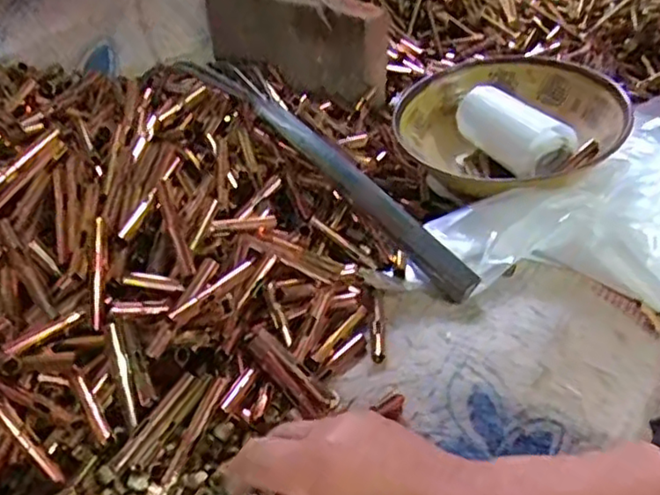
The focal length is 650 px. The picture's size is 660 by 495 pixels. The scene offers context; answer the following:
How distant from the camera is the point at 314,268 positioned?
0.444 metres

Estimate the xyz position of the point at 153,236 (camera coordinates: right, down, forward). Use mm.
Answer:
(-112, -7, 412)

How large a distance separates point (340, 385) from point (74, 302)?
0.567 ft

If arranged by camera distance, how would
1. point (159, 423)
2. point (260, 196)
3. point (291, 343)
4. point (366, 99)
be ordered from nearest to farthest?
point (159, 423), point (291, 343), point (260, 196), point (366, 99)

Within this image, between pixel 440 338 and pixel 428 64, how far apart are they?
1.599ft

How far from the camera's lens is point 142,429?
368 mm

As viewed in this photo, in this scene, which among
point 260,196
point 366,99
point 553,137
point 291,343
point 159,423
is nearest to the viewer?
point 159,423

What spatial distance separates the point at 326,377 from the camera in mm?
412

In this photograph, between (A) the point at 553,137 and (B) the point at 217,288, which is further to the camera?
(A) the point at 553,137

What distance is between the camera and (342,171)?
0.478m

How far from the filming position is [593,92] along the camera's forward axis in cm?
57.7

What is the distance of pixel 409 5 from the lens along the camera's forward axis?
86.4 cm

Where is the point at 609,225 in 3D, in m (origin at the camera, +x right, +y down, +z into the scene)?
(0.217, -0.017, 0.503)

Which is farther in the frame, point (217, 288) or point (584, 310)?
point (584, 310)

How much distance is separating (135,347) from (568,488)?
24.9 centimetres

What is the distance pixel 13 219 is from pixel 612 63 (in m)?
0.677

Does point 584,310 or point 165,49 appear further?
point 165,49

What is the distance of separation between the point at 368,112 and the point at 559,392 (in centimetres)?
38.9

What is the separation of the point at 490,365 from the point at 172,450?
0.664 feet

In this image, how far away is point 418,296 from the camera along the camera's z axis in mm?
470

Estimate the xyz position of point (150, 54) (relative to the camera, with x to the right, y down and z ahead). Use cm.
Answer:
(-21.0, -22.6, 75.9)

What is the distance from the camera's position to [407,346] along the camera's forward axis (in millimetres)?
431

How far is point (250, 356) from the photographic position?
0.403m
